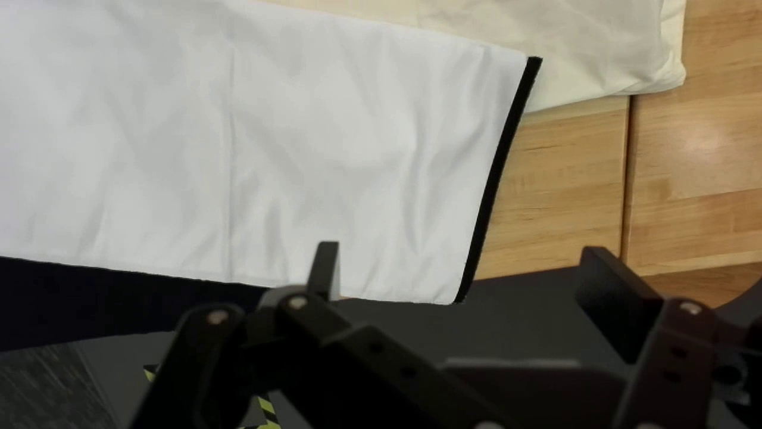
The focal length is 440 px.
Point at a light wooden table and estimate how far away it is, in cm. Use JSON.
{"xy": [559, 190], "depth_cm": 46.3}
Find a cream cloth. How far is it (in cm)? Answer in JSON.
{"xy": [572, 54], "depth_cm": 40.2}
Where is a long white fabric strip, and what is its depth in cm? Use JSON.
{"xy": [333, 131], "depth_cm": 43.3}
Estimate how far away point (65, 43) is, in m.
0.398
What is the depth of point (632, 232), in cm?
48.5
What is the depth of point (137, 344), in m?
1.656
